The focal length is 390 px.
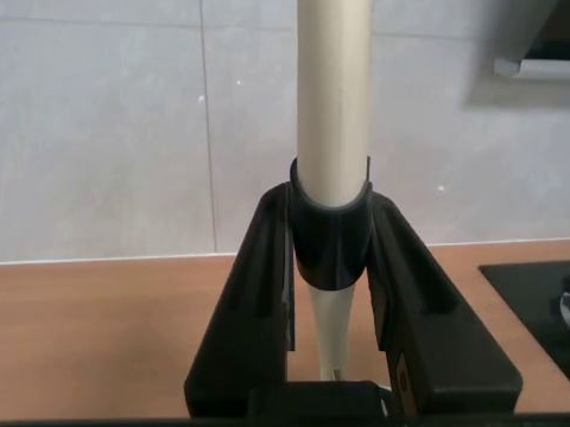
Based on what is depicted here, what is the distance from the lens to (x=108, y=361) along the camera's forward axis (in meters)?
0.512

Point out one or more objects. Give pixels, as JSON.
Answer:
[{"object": "knife", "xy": [334, 96]}]

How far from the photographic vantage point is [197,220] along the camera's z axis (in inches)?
27.79

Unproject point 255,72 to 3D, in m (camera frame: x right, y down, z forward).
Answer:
(-0.043, -0.208, 0.571)

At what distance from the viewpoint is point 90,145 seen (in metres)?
0.599

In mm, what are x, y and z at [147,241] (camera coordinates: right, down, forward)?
(-252, 51, 716)

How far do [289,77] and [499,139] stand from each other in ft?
1.324

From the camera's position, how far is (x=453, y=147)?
686mm

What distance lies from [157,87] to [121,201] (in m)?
0.211

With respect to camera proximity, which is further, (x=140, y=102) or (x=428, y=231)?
(x=428, y=231)

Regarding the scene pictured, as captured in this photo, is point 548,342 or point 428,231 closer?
point 548,342

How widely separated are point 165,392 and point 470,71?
649 mm

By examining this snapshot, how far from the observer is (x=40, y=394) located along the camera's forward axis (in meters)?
0.468

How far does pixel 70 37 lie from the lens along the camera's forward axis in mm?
516

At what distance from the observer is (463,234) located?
0.797m

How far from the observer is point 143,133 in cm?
60.0

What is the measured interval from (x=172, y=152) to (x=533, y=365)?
0.626m
